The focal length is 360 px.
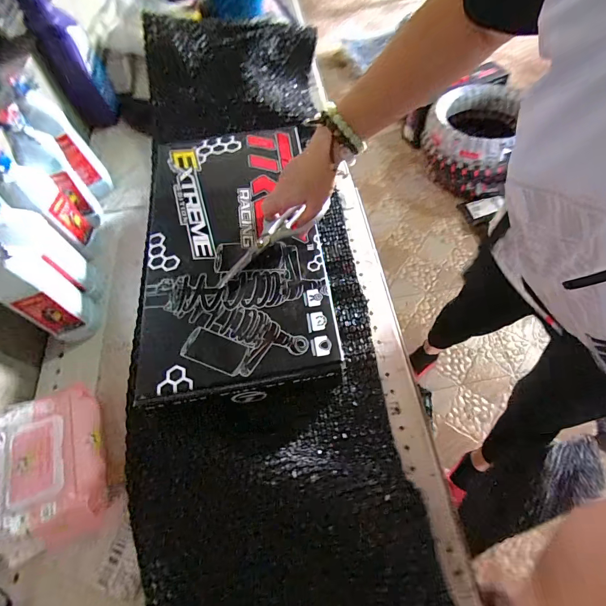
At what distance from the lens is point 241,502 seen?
404 millimetres

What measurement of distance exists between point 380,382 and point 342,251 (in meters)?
0.24

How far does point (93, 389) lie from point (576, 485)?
0.87 meters

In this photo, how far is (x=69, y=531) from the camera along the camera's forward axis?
0.42m

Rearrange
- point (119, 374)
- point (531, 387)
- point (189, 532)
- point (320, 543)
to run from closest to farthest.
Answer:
point (320, 543) → point (189, 532) → point (119, 374) → point (531, 387)

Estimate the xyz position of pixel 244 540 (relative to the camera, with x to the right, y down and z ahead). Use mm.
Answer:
(-61, 263, 385)

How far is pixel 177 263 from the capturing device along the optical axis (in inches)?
20.83

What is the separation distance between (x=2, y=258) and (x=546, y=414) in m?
0.96

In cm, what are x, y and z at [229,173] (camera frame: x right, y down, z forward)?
(-11.6, -21.2, 62.1)

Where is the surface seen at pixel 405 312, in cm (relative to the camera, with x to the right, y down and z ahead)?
(42.7, 4.3, 140.6)

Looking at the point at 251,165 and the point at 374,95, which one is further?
the point at 251,165

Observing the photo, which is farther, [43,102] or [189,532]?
[43,102]

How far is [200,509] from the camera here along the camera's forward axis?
0.41 metres

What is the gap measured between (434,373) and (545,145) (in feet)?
3.83

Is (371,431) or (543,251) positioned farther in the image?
(371,431)

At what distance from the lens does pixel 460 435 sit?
112.1cm

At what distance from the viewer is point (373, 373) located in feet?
1.59

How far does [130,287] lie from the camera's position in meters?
0.62

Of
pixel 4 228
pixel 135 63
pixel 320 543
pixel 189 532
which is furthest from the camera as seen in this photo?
pixel 135 63

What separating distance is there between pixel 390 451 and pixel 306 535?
13.6cm

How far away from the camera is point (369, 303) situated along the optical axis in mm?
547

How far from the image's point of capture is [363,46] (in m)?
2.40

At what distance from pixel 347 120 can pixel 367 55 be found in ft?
7.97
